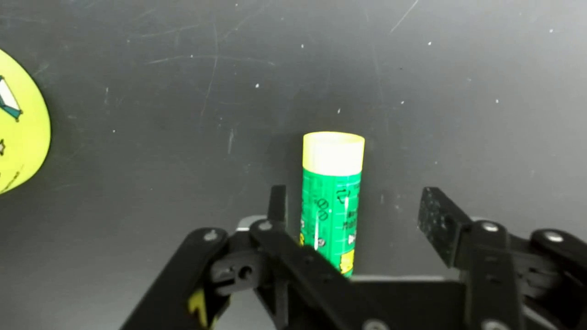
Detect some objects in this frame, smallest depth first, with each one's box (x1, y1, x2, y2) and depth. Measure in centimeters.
1. green glue stick: [300, 132, 365, 277], 16.1 cm
2. yellow round disc: [0, 50, 50, 193], 16.4 cm

